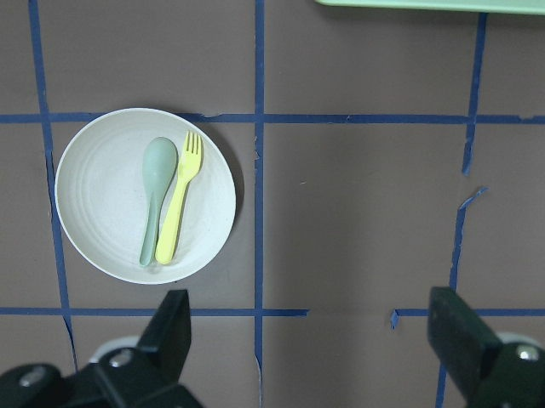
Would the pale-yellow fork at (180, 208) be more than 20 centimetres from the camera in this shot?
yes
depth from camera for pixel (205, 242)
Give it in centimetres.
46.6 centimetres
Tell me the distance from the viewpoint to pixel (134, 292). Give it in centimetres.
48.8 centimetres
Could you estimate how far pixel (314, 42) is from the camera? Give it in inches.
16.7 inches
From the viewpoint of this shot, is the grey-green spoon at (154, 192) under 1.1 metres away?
yes
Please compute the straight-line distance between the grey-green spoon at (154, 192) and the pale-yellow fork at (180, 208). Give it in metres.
0.033 metres
